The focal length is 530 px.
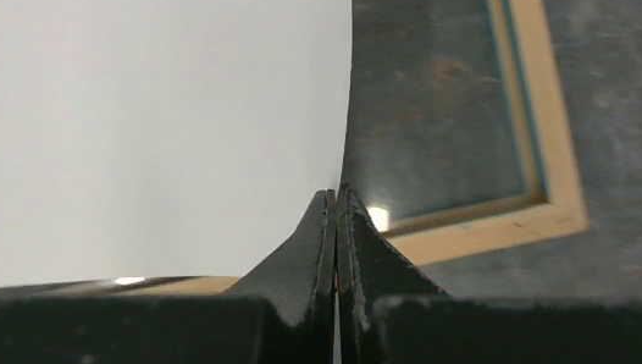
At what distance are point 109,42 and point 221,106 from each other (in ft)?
0.198

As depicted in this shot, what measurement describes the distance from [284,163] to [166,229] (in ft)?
0.203

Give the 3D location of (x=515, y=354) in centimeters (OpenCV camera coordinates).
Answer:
(1.2, 1.0, 3.2)

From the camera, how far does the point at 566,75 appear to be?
24.9 centimetres

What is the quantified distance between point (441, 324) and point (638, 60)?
0.270 meters

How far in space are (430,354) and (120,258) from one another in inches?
9.36

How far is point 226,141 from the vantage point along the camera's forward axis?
9.71 inches

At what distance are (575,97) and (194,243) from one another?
194mm

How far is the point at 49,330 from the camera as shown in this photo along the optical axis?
0.034 m

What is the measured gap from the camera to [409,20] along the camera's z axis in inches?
9.74

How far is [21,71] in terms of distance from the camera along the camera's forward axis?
24.5cm

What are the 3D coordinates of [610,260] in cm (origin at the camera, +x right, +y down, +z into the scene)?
(14.1, 3.8, 25.3)

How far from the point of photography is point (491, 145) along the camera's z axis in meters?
0.250

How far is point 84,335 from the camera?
0.034 metres

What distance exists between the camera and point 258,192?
0.247m

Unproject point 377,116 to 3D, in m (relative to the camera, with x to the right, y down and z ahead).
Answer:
(0.027, -0.031, 0.250)

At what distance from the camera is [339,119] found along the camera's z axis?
24.7 cm

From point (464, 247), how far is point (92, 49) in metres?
0.194
